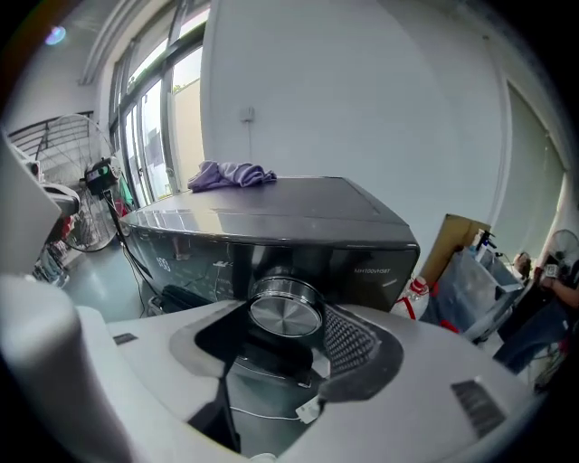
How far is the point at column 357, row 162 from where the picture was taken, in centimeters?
64.4 cm.
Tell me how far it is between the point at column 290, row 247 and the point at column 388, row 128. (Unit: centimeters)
86.7 cm.
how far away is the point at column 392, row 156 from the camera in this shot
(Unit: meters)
0.575 m.
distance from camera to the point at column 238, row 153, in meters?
0.768 m.
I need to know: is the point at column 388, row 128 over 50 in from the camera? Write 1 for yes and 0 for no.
0
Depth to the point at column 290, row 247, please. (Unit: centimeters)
9.6 cm.
